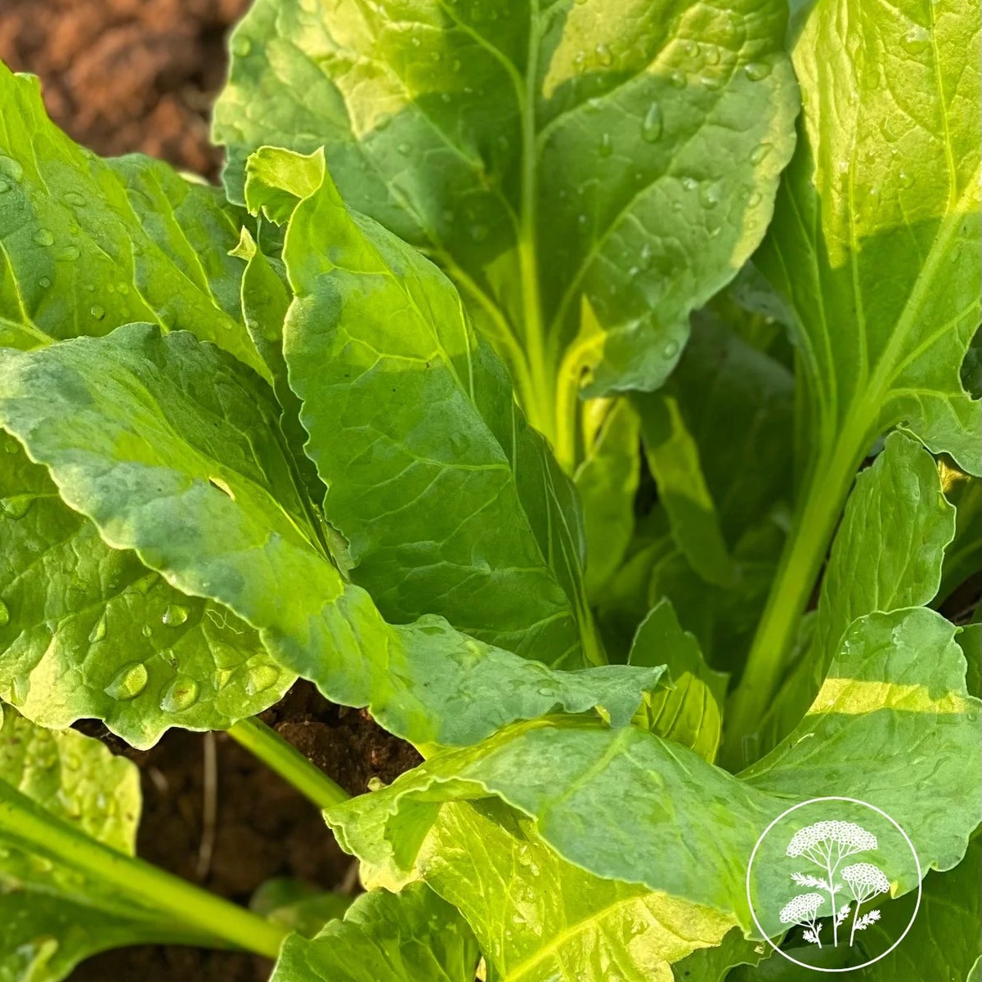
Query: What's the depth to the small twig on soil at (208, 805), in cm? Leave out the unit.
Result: 60.6
